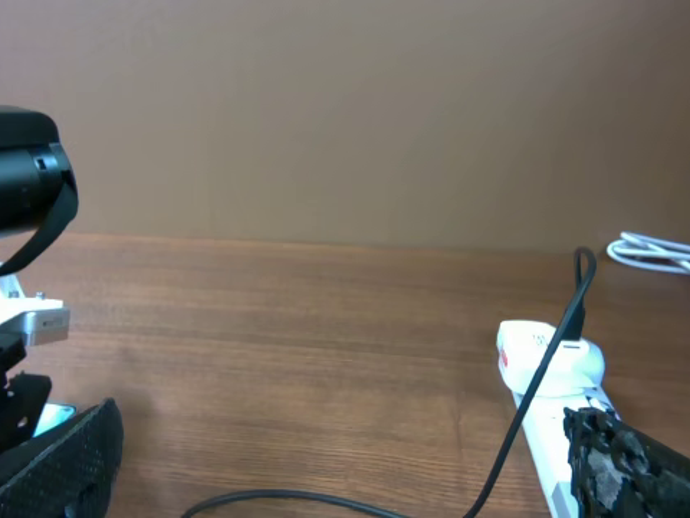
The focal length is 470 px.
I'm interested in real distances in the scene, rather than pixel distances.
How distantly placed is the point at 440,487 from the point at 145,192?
1.764 feet

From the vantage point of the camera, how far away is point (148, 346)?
1.415ft

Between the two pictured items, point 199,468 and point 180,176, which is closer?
point 199,468

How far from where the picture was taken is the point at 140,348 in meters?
0.429

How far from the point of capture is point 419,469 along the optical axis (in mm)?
313

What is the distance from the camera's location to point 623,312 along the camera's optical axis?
1.642ft

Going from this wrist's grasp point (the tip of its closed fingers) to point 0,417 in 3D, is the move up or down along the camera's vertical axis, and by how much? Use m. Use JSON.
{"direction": "down", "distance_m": 0.047}

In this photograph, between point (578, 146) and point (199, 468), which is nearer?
point (199, 468)

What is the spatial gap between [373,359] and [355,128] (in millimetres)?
303

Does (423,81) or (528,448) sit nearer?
(528,448)

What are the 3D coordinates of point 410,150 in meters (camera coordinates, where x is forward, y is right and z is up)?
(0.593, 0.083, 0.138)

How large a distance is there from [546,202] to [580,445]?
572 millimetres

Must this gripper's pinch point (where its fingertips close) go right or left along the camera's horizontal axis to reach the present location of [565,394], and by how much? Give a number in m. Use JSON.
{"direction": "right", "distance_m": 0.160}

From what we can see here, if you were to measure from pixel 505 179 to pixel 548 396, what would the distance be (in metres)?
0.338

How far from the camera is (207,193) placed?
2.095 feet

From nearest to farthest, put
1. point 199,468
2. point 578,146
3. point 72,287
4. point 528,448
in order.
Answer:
1. point 199,468
2. point 528,448
3. point 72,287
4. point 578,146

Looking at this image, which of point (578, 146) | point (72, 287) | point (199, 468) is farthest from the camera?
point (578, 146)

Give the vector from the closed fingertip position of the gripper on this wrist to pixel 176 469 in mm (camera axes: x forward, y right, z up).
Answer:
(215, -113, -106)

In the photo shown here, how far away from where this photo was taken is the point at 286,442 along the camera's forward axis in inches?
13.11

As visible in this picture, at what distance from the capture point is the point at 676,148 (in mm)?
569

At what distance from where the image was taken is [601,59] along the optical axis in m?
0.532

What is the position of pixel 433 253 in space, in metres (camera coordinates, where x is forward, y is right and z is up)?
(0.629, 0.119, 0.007)

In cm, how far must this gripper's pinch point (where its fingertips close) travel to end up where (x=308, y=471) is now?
24.2

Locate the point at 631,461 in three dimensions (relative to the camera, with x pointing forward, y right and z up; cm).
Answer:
(7.6, 4.7, -3.3)

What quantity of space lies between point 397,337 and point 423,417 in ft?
0.351

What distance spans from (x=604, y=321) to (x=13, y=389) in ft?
1.669

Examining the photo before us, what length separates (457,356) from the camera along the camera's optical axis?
0.426 m
